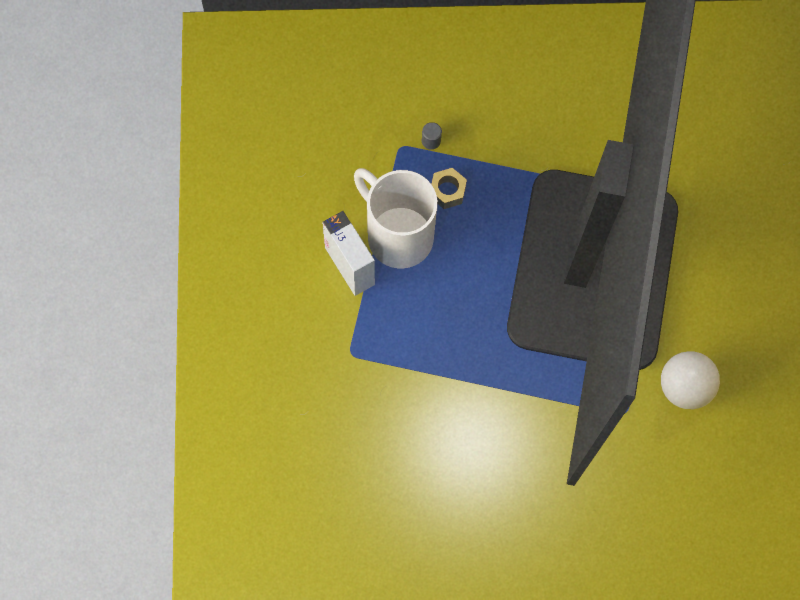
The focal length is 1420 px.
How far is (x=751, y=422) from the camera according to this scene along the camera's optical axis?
5.142 feet

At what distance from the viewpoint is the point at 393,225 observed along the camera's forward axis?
1628 millimetres

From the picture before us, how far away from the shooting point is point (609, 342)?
124.4cm

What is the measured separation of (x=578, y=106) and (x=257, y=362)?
0.487 m

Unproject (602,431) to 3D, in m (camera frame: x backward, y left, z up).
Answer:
(-1.171, -0.167, -0.108)

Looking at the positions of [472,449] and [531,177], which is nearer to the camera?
[472,449]

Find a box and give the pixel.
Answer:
[349,253]

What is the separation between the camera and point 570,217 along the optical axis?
1627 millimetres

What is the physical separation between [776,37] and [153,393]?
1225mm

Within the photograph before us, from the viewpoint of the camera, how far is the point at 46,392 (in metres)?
2.426

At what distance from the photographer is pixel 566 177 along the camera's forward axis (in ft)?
5.390

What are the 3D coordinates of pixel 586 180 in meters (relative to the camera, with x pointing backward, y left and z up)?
(-1.642, -0.216, 0.138)

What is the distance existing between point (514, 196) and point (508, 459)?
0.309 meters

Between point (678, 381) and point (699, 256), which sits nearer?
point (678, 381)

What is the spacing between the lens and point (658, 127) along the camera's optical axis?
1.186 m

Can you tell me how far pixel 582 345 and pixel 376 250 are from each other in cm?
25.3

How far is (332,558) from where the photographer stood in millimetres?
1514

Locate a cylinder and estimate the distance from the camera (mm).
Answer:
[431,135], 1639 mm
